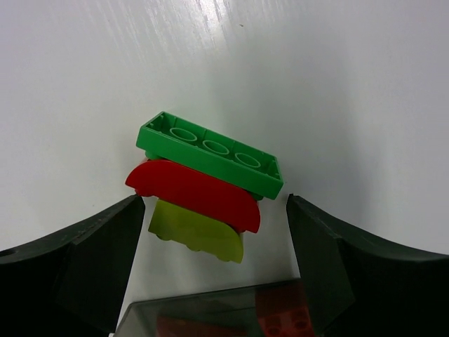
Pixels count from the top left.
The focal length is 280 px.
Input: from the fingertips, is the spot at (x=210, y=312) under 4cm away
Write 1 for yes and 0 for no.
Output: 0
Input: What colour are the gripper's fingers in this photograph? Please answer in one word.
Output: Black
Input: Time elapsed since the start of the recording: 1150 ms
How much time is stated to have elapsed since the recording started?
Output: The stated elapsed time is 1150 ms.
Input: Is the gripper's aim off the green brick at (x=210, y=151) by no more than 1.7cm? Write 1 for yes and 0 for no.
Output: 0
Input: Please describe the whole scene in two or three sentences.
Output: A green toy brick lies on its side on a smooth, pale surface, with a red piece and a yellow-green piece directly beside it. Two dark gripper fingers extend into view from the lower left and lower right. Between them, at the bottom edge, part of a see-through container with red pieces in it is visible.
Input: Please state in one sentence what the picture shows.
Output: The picture shows green, red and yellow-green toy building pieces on a pale surface, near the fingers of a gripper.
